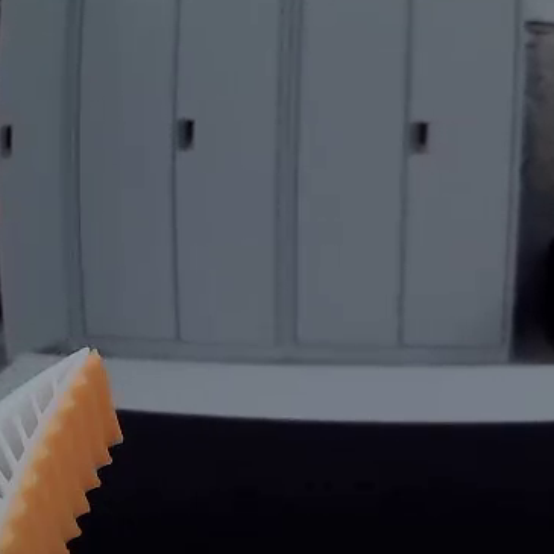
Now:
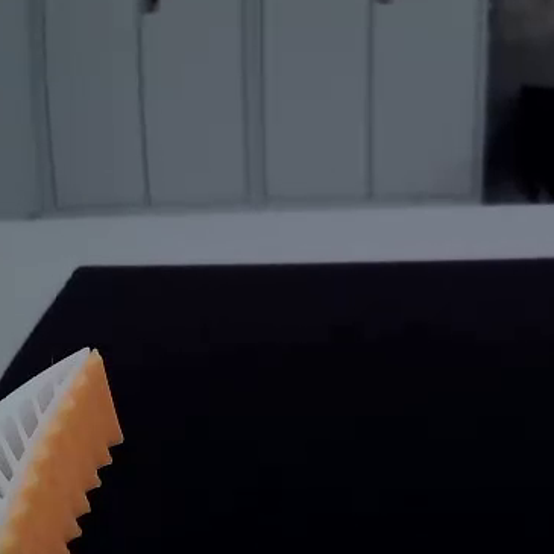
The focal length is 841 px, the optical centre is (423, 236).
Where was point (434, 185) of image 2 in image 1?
[464, 336]
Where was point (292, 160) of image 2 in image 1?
[323, 306]
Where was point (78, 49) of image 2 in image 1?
[111, 180]
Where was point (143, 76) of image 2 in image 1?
[176, 213]
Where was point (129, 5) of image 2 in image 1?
[164, 138]
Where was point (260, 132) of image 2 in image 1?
[292, 277]
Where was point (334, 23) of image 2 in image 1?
[368, 171]
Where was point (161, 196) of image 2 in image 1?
[191, 334]
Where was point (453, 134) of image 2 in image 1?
[483, 285]
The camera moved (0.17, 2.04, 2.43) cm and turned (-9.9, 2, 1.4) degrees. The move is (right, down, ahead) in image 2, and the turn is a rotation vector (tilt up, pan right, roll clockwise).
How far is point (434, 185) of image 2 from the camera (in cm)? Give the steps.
Same point in image 1: (464, 336)
Lens distortion: small
With the camera's turn undone = (464, 336) rotated by (9.9, -2, -1.4) degrees = (435, 189)
Parallax in y = 189 - 185 = 4 px, too small to triangulate
Depth by eye ≈ 367.2 cm
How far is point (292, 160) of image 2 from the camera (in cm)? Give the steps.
Same point in image 1: (323, 306)
Lens distortion: small
With the camera's turn undone = (323, 306) rotated by (9.9, -2, -1.4) degrees = (293, 163)
Parallax in y = 163 - 160 = 3 px, too small to triangulate
Depth by eye ≈ 358.0 cm
